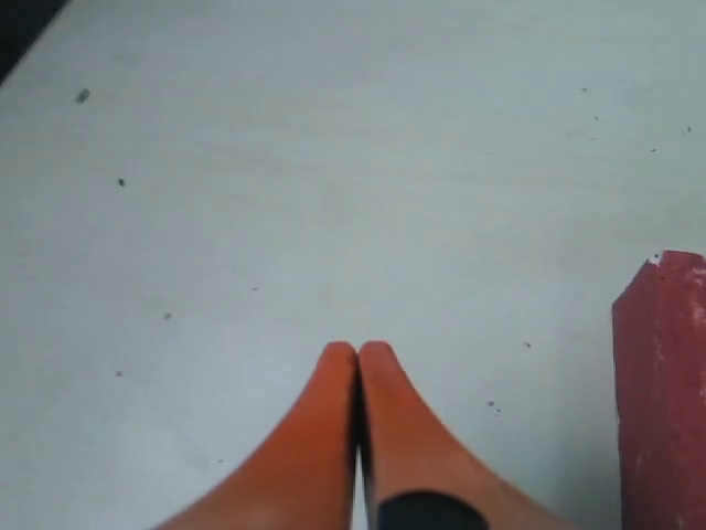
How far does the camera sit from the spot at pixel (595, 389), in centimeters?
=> 20.4 cm
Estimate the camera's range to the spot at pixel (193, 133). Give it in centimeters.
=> 29.6 cm
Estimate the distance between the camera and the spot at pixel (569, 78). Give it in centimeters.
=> 28.0 cm
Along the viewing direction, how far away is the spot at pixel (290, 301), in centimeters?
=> 23.8 cm
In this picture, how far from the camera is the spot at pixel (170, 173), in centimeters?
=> 28.4 cm
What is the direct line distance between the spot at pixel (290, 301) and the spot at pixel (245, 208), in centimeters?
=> 5.7 cm
